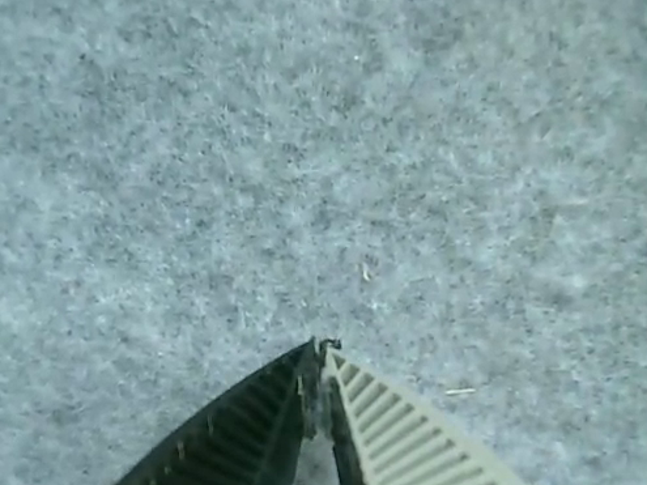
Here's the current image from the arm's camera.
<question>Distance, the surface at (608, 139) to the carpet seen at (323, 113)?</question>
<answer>0.059 m.</answer>
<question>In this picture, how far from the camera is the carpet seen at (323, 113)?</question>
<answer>0.126 m.</answer>
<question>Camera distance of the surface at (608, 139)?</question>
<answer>0.120 m.</answer>
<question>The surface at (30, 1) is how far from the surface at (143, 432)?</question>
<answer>0.097 m.</answer>
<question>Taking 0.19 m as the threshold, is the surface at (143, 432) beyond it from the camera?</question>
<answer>No.</answer>
